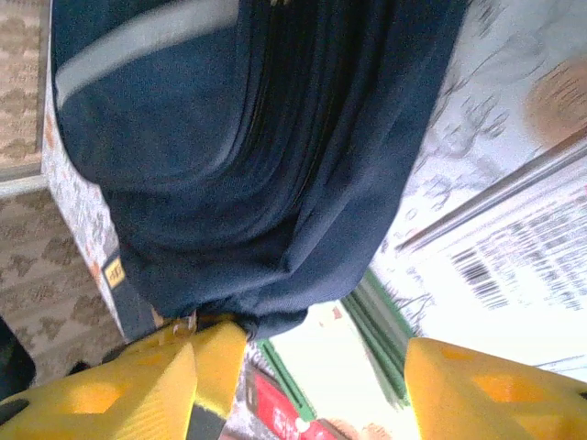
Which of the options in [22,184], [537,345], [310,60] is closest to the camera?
[310,60]

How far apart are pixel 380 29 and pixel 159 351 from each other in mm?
114

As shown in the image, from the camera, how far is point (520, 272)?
0.162 m

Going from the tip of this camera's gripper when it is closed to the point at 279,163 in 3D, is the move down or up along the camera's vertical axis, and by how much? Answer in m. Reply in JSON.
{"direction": "up", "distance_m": 0.057}

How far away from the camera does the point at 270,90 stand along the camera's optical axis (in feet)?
0.420

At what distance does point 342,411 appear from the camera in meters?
0.297

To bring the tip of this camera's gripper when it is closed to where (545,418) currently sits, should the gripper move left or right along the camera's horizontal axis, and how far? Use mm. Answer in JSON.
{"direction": "right", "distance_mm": 40}

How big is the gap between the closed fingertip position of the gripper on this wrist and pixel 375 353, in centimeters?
14.6

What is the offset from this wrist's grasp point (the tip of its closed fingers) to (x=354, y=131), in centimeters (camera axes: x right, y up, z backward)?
(1.9, 6.6, -2.9)

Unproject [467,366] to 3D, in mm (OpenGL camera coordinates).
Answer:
(35, -30, -73)

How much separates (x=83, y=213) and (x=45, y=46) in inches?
10.41

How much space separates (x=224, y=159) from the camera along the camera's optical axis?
0.442 feet

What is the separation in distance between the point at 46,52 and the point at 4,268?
42.8 cm

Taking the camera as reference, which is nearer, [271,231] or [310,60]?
[310,60]

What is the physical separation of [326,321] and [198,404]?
136 millimetres

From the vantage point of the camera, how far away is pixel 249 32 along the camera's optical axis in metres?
0.118

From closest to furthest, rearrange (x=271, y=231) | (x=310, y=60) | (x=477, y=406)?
(x=477, y=406), (x=310, y=60), (x=271, y=231)

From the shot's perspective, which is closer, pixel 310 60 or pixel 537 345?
pixel 310 60

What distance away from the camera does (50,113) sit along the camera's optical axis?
0.579 meters

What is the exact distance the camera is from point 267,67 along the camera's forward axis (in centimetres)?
12.4

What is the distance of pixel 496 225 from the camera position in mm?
164

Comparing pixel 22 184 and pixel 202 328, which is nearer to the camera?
pixel 202 328

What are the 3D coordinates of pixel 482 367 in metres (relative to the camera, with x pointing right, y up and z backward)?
(0.038, -0.030, -0.072)

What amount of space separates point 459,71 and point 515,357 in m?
0.144

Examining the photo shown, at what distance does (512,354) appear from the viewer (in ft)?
0.588

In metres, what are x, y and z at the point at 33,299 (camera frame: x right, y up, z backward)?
(-0.518, -0.157, -0.698)

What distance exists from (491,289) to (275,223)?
0.113 metres
